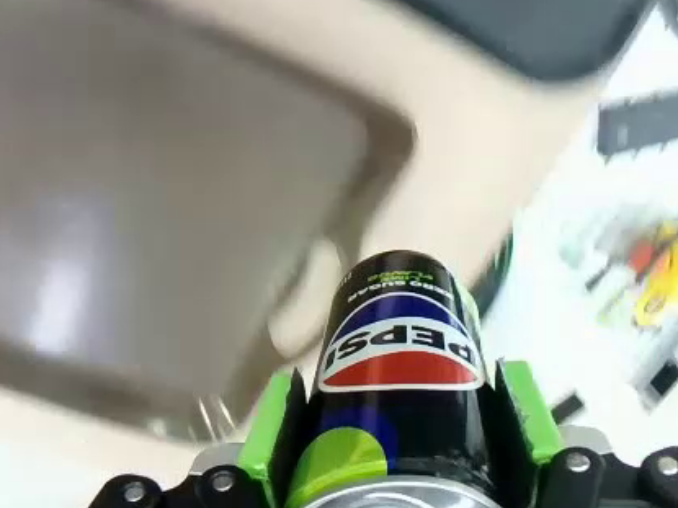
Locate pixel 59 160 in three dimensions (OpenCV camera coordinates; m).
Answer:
(-0.158, -0.050, 0.305)

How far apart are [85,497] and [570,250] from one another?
54.9cm

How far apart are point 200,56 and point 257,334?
0.190 meters

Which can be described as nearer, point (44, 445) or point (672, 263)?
point (44, 445)

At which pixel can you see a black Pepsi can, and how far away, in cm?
(397,435), 11.3 cm

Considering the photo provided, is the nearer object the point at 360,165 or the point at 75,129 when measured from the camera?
the point at 75,129

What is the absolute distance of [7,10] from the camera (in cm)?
25.6

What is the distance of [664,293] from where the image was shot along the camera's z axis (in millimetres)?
635

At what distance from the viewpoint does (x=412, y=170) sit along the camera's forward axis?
14.32 inches

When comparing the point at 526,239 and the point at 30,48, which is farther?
the point at 526,239

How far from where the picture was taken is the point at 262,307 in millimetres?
389

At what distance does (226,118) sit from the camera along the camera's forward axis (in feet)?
1.038

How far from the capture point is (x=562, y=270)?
2.010 feet

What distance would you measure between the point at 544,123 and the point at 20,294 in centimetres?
35.9

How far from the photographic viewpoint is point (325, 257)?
0.375m

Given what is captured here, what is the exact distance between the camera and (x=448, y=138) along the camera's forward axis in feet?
1.169

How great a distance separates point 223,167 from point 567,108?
22.4 cm

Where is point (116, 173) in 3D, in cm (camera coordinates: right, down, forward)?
(-12.6, -4.4, 31.8)
